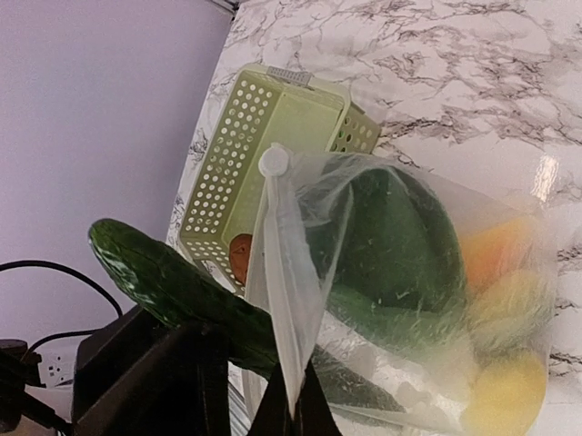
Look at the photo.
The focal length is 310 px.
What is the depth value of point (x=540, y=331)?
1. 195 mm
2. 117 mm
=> 1.
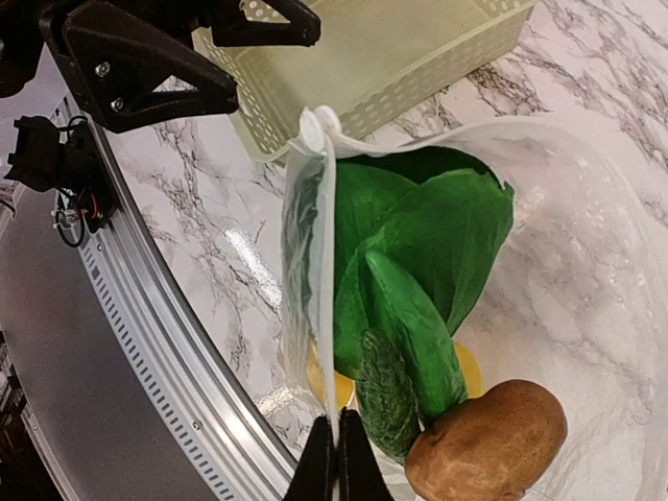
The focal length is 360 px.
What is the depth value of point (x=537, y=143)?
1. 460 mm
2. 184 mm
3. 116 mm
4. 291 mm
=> 4.
